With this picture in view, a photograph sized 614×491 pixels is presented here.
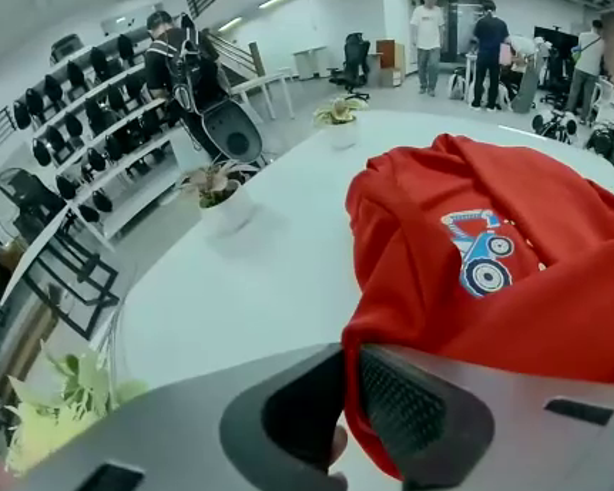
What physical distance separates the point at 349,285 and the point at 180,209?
243.6 centimetres

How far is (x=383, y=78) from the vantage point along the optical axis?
359.6cm

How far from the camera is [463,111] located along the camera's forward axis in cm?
224.6

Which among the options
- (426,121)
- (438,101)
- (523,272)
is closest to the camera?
(523,272)

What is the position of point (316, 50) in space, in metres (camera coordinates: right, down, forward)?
(0.010, -4.703, 4.129)

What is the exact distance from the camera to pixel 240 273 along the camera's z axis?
223mm

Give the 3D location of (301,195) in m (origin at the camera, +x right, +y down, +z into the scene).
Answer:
(-0.009, -0.066, 0.284)

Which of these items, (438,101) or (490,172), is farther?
(438,101)

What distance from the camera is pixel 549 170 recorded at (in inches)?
6.10

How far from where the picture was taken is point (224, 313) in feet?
0.645

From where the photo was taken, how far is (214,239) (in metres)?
0.272

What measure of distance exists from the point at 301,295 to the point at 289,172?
21.5cm

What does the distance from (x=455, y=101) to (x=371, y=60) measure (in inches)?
86.13

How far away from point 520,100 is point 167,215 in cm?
485.9

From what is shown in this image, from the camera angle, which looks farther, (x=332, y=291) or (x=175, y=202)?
(x=175, y=202)

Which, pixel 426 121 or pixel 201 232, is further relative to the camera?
pixel 426 121

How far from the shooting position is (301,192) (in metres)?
0.288

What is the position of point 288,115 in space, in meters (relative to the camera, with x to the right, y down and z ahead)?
(-0.385, -2.184, 3.359)

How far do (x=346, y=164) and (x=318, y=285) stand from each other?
203 mm

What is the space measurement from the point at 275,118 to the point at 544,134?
3.752 meters

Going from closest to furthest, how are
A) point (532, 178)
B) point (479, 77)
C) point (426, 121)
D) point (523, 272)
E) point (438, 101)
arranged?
1. point (523, 272)
2. point (532, 178)
3. point (426, 121)
4. point (479, 77)
5. point (438, 101)

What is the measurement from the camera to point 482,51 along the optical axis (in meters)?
1.735

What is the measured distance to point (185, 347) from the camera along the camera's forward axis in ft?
0.599
